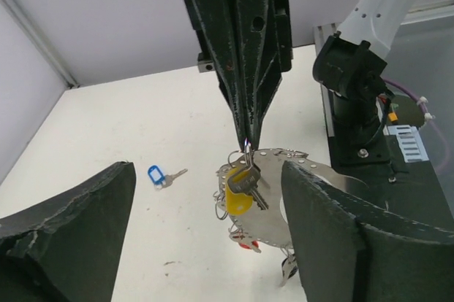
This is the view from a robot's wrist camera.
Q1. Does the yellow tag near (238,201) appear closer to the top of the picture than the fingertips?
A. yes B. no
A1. B.

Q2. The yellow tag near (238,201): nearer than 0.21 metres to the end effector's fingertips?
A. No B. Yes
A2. B.

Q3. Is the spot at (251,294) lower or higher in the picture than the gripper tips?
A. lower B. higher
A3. A.

